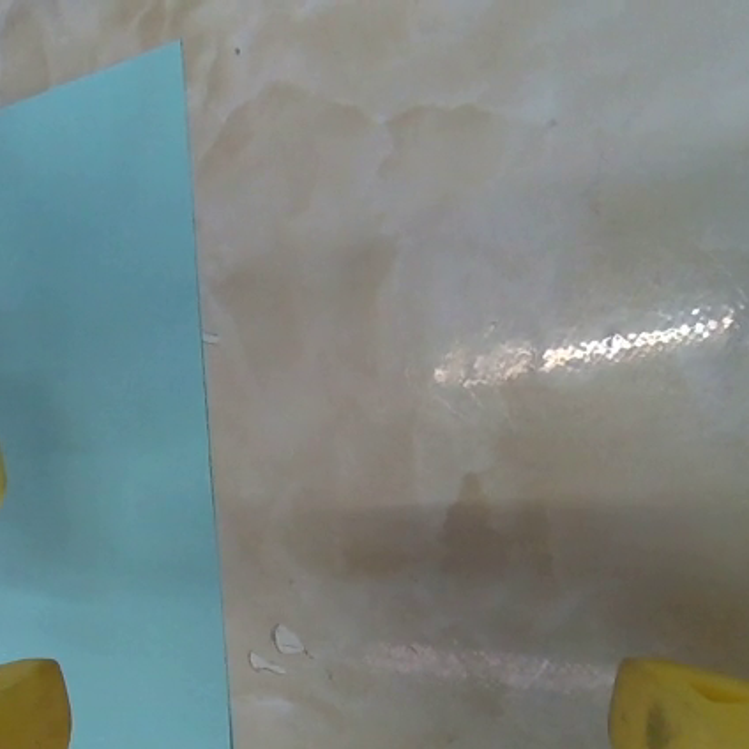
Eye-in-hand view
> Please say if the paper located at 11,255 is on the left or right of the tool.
Left
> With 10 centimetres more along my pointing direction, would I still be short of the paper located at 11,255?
Yes
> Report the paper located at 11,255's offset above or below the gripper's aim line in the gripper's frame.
Up 3.3 centimetres
